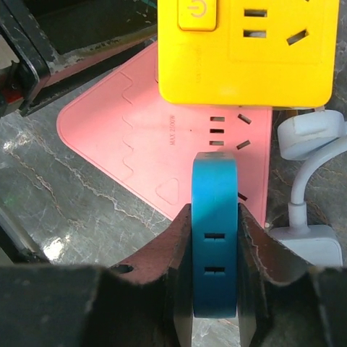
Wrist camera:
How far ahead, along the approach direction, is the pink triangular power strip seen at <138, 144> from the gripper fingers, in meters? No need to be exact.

0.04 m.

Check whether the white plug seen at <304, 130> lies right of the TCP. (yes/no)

Yes.

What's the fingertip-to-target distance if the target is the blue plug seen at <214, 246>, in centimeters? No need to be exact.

I'd put it at 4 cm.

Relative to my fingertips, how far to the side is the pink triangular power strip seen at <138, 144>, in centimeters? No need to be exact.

My estimate is 4 cm left.

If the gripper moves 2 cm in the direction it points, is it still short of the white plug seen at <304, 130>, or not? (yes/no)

Yes.

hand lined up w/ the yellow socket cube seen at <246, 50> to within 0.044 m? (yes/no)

No.

